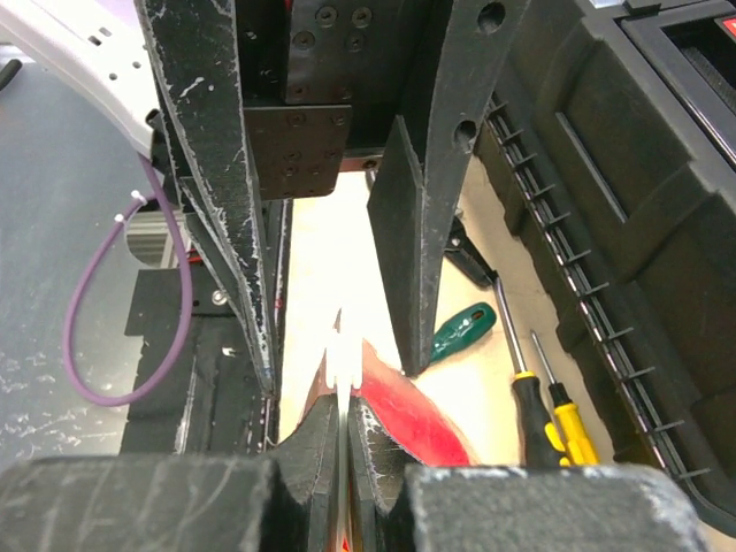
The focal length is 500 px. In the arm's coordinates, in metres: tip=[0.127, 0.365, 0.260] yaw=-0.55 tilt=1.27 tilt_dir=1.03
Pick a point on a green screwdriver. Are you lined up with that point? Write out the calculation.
Green screwdriver: pixel (469, 324)
Where the gripper would land if lowered vertically: (361, 506)
Gap right in the image ~ 0.090 m
Gap up in the image ~ 0.129 m
Image right, in the arm's axes = (cos(yaw), sin(yaw)) = (cos(-0.55), sin(-0.55)) = (0.853, -0.523)
Image up, in the arm's axes = (-sin(yaw), cos(yaw)) = (0.523, 0.853)
Move = gap right * image right + gap up * image up = 0.090 * (0.853, -0.523) + 0.129 * (0.523, 0.853) = (0.144, 0.063) m
Goal = tip + move = (0.127, 0.365) + (0.144, 0.063) = (0.271, 0.428) m
Distance to move = sqrt(0.144**2 + 0.063**2) = 0.157 m
Lined up (within 0.02 m)? 0.157 >= 0.02, so no
